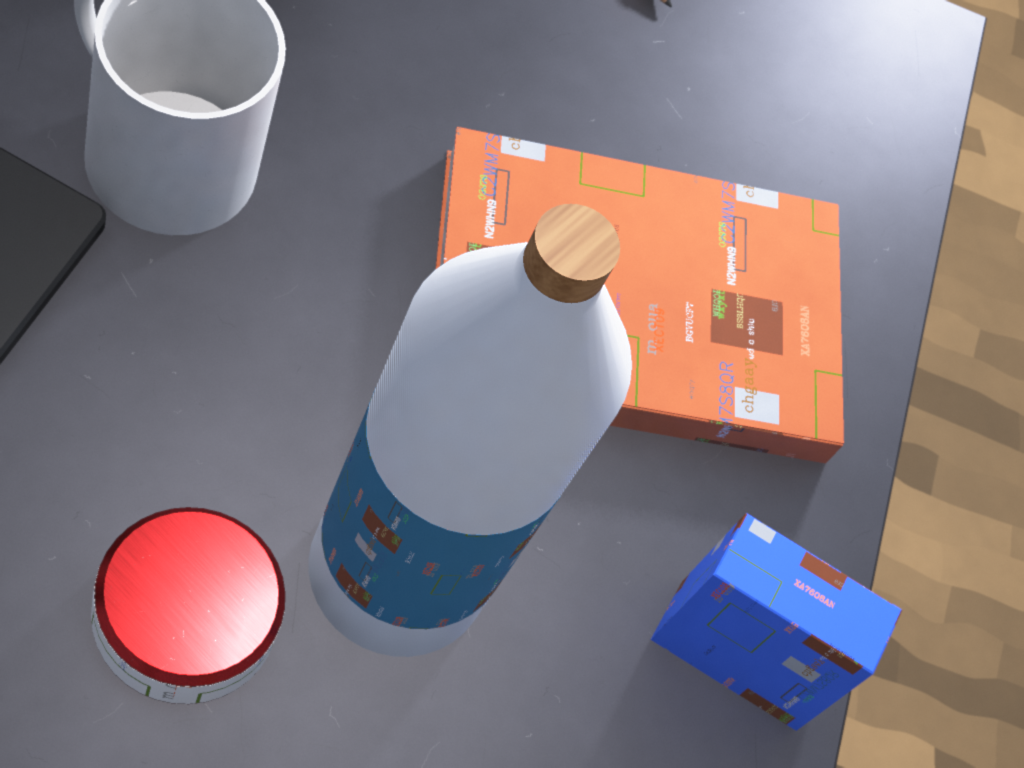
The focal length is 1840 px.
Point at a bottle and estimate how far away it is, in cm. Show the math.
Pixel: (472, 434)
Edge pixels: (385, 365), (565, 488)
Span in the image = √((565 − 385)² + (488 − 365)²) = 218 px
Real span ≈ 8.5 cm
Depth = focal length × real span ÷ span in the image = 1840 × 8.5 ÷ 218 = 71.7 cm
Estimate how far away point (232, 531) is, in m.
0.838
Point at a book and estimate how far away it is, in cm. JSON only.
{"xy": [684, 287], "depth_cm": 97.5}
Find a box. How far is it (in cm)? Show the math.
Pixel: (776, 624)
Edge pixels: (691, 572), (864, 680)
Span in the image = √((864 − 691)² + (680 − 572)²) = 204 px
Real span ≈ 9.9 cm
Depth = focal length × real span ÷ span in the image = 1840 × 9.9 ÷ 204 = 89.3 cm
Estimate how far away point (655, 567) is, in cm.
92.4
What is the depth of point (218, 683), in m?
0.811
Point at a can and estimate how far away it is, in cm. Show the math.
Pixel: (187, 605)
Edge pixels: (147, 696), (224, 514)
Span in the image = √((224 − 147)² + (696 − 514)²) = 198 px
Real span ≈ 8.8 cm
Depth = focal length × real span ÷ span in the image = 1840 × 8.8 ÷ 198 = 81.8 cm
